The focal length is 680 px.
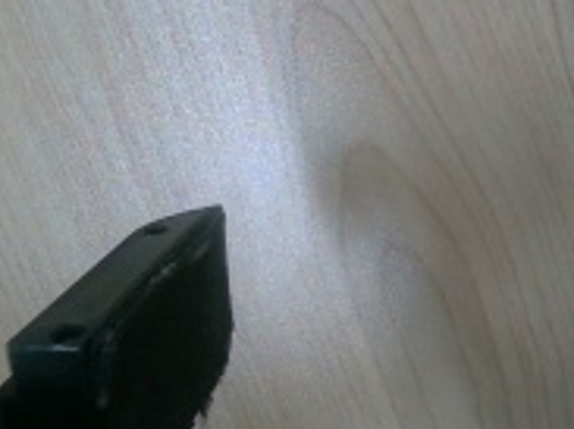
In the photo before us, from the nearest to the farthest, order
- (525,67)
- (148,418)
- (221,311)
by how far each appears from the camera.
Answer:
1. (148,418)
2. (221,311)
3. (525,67)

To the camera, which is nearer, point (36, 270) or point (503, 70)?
point (503, 70)

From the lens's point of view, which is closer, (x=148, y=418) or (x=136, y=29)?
(x=148, y=418)

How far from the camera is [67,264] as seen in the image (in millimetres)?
157

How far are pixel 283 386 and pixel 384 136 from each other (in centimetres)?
5.9

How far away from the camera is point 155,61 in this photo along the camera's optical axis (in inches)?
5.70

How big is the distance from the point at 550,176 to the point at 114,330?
0.09m

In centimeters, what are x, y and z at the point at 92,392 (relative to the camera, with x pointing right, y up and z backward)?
(-1.8, -1.7, -6.9)

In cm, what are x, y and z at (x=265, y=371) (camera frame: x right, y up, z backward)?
(-0.4, -3.4, -15.2)

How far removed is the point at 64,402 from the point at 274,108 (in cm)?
8.4

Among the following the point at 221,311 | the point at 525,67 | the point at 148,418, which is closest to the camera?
the point at 148,418

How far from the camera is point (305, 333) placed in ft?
0.49

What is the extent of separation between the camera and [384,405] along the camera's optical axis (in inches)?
5.83

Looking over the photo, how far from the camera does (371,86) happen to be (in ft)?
0.45

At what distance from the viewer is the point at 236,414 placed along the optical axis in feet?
0.51

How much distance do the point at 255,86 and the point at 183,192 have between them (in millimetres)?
27

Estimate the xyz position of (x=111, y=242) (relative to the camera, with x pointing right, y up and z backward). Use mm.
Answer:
(-36, -6, -154)

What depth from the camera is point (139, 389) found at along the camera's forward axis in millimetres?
76

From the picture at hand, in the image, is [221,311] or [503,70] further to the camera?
[503,70]

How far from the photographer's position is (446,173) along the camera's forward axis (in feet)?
0.45

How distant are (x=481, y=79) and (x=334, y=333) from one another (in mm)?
62

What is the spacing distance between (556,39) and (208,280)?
0.08 meters

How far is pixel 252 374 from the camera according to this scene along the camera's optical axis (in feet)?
0.50
